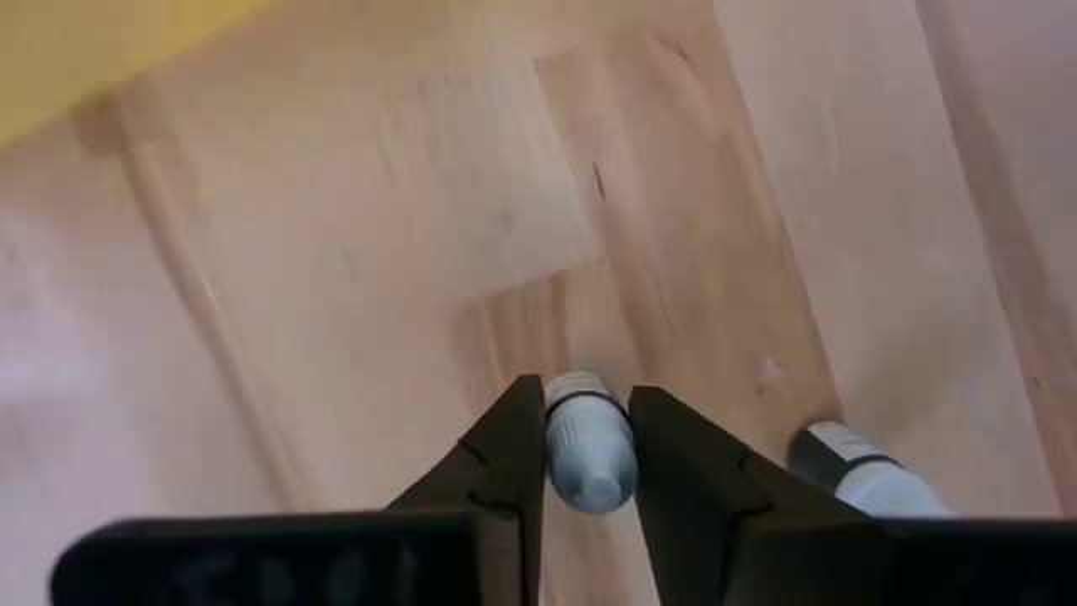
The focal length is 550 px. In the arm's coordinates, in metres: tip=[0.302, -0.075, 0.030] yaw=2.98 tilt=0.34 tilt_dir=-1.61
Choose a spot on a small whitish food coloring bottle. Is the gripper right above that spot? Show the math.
Small whitish food coloring bottle: at (588, 445)
Where the gripper would land: (593, 403)
Offset right in the picture ≈ -0.001 m
Offset up in the picture ≈ -0.003 m
Picture right, in the arm's axes = (cos(yaw), sin(yaw)) = (cos(2.98), sin(2.98)) = (-0.987, 0.161)
Picture up, in the arm's axes = (-sin(yaw), cos(yaw)) = (-0.161, -0.987)
Move = offset right × picture right + offset up × picture up = -0.001 × (-0.987, 0.161) + (-0.003) × (-0.161, -0.987) = (0.001, 0.003) m
New position = tip + move = (0.302, -0.075) + (0.001, 0.003) = (0.303, -0.072) m
Length of the move = √(0.001² + 0.003²) = 0.003 m
Lined up (within 0.02 m)? 0.003 < 0.02, so yes
